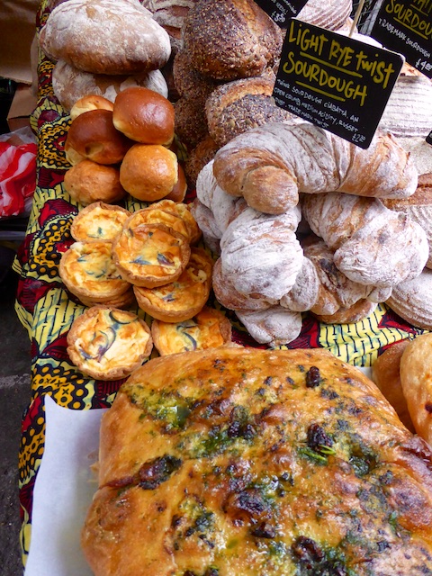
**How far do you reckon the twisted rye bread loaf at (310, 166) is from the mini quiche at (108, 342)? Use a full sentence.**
distance from the twisted rye bread loaf at (310, 166) to the mini quiche at (108, 342) is roughly 0.327 m

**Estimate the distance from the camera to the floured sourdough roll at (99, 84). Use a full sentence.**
As far as I can tell, the floured sourdough roll at (99, 84) is 1.096 m from the camera.

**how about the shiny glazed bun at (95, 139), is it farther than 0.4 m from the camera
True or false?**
true

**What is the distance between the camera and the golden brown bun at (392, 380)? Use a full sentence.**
The camera's distance to the golden brown bun at (392, 380) comes out to 0.749 m.

